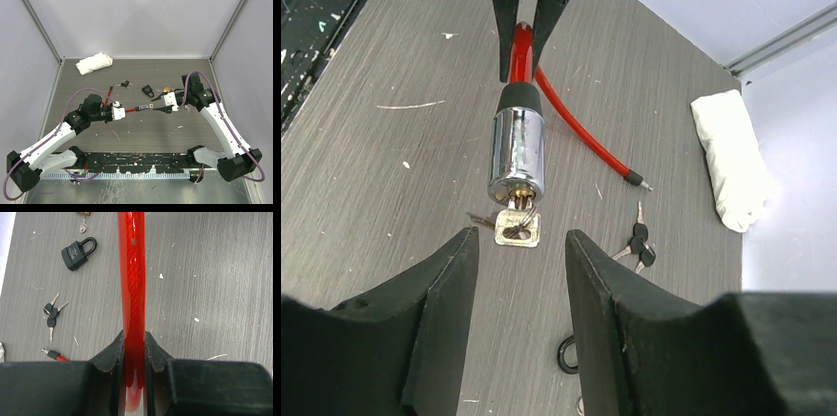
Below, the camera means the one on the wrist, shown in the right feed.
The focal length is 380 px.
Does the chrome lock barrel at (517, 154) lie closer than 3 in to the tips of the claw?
Yep.
